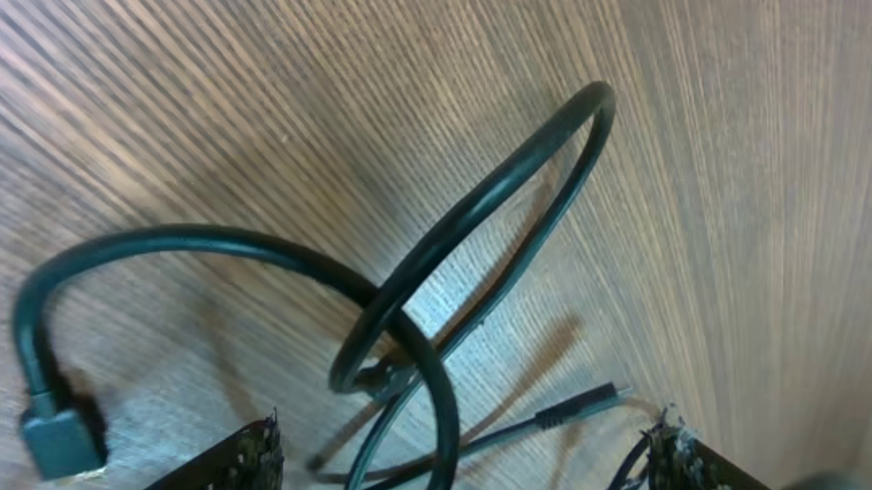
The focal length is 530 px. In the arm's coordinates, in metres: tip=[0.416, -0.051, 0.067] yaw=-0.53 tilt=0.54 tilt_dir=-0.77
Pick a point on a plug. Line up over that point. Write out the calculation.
Plug: pixel (62, 435)
Going straight down, the gripper lands at: (332, 251)
Error right in the picture ≈ -0.078 m
Error up in the picture ≈ -0.032 m
Picture right, in the arm's axes = (cos(yaw), sin(yaw)) = (cos(-0.53), sin(-0.53)) = (0.863, -0.506)
Picture up, in the arm's axes = (-sin(yaw), cos(yaw)) = (0.506, 0.863)
Move = error right × picture right + error up × picture up = -0.078 × (0.863, -0.506) + (-0.032) × (0.506, 0.863) = (-0.084, 0.012) m
Goal = tip + move = (0.416, -0.051) + (-0.084, 0.012) = (0.332, -0.039) m
Distance to move = √((-0.084)² + 0.012²) = 0.085 m
Lined up before the move (within 0.02 m)? 0.085 ≥ 0.02, so no
